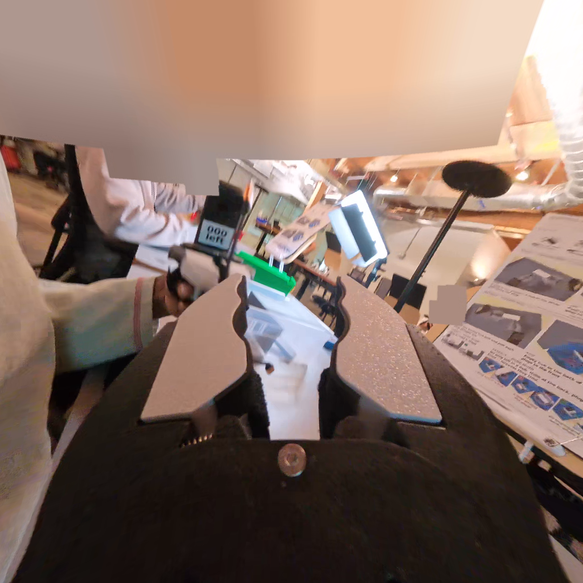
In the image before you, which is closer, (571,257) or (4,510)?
(4,510)

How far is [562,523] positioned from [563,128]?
2.467m

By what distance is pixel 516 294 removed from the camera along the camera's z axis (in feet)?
1.687

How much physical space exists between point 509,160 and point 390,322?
3.919 m

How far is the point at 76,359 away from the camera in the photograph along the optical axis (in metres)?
0.277

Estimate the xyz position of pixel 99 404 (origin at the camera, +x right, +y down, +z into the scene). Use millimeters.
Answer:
(-50, 30, 64)

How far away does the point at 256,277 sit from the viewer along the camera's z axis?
3.235 ft

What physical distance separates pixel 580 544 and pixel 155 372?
327.6 cm

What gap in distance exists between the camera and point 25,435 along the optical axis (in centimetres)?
15.8

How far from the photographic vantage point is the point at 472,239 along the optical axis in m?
4.569

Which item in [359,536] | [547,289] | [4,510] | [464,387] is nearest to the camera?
[359,536]

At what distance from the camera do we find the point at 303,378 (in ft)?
1.731

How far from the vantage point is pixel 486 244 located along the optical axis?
174.10 inches

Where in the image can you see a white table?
(302, 318)

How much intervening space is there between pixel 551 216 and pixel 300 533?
2.655ft

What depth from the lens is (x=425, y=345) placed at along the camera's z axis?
0.083 meters

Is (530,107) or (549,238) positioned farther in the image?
(530,107)

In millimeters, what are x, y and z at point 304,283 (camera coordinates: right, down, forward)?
(192, -123, 3733)
